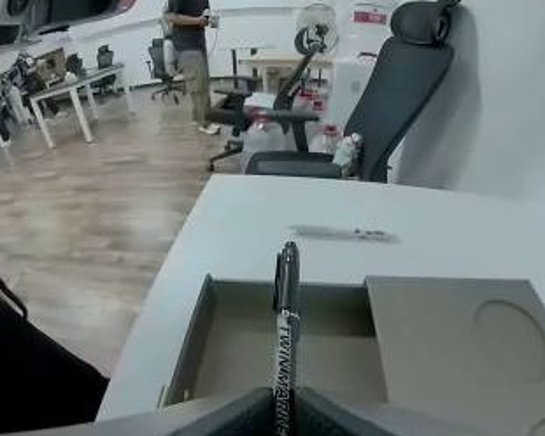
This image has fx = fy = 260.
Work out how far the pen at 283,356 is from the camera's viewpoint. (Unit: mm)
About 109 mm

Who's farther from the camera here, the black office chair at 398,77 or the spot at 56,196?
The spot at 56,196

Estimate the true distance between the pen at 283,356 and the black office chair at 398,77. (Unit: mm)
About 986 mm

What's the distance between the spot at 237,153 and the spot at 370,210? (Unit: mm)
About 1890 mm

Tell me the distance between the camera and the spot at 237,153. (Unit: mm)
About 2141 mm

